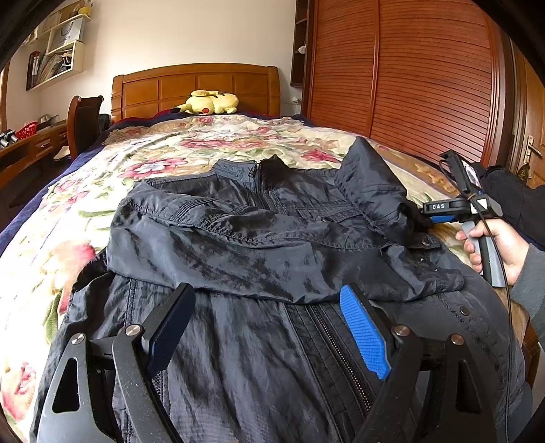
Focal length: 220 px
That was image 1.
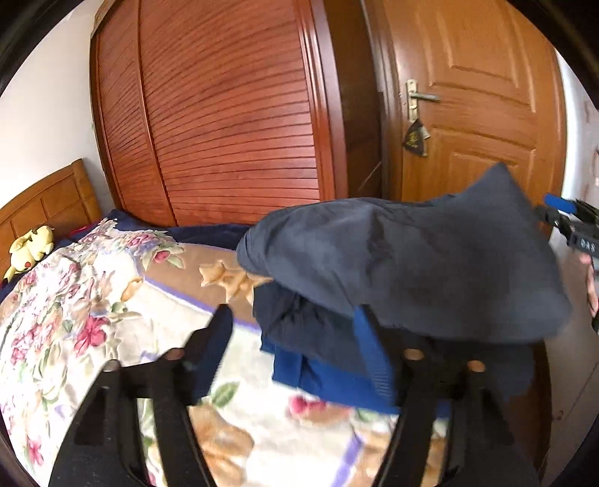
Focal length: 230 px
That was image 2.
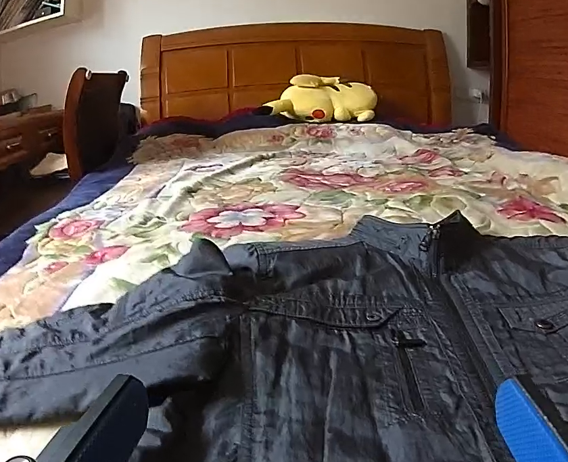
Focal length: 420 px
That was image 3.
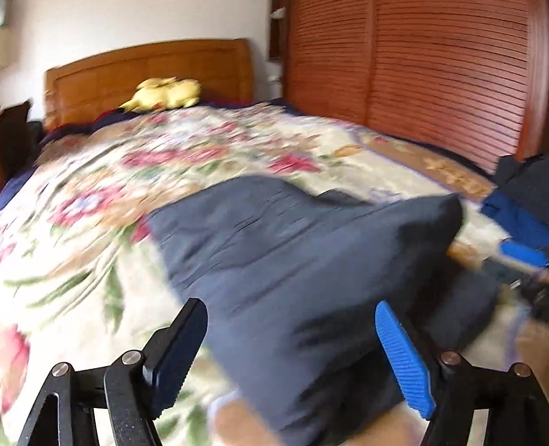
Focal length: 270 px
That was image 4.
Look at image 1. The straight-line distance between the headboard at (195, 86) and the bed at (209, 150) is 122 cm.
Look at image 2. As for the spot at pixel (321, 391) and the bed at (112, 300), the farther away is the bed at (112, 300).
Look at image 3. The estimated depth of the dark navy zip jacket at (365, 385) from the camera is 29 cm.
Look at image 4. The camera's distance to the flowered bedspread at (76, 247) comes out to 37 cm.
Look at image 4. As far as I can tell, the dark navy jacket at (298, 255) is 21 cm from the camera.
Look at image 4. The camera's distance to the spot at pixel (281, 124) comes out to 103 cm.
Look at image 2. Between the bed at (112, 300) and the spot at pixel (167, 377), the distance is 61 cm.
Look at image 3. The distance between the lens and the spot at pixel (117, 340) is 32 cm.
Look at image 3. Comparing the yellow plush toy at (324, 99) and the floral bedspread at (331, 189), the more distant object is the yellow plush toy.
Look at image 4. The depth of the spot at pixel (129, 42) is 127 cm.
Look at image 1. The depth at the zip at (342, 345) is 15 cm.
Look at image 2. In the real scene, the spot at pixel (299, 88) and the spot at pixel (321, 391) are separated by 51 cm, point to point.
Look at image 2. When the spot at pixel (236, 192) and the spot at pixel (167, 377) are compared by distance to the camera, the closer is the spot at pixel (167, 377).
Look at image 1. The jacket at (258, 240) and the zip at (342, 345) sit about 16 cm from each other.
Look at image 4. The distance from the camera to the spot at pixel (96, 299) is 28 cm.
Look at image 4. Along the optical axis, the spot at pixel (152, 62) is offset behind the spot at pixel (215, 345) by 116 cm.
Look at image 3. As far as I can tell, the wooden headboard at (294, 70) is 188 cm from the camera.
